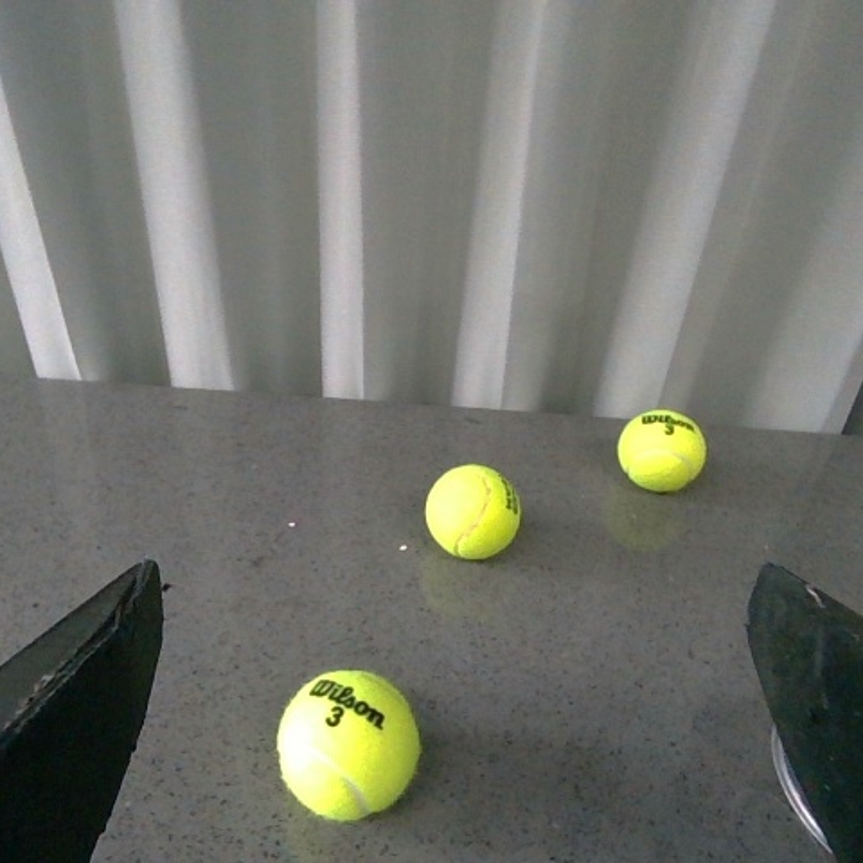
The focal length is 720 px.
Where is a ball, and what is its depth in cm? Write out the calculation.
Pixel: (346, 736)
Edges: (348, 671), (348, 820)
Apparent size = 820 - 671 = 149 px
True size ≈ 6.6 cm
Depth = focal length × true size / apparent size = 720 × 6.6 / 149 = 31.9 cm
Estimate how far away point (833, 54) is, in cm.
54.3
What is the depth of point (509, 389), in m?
0.70
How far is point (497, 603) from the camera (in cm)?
48.1
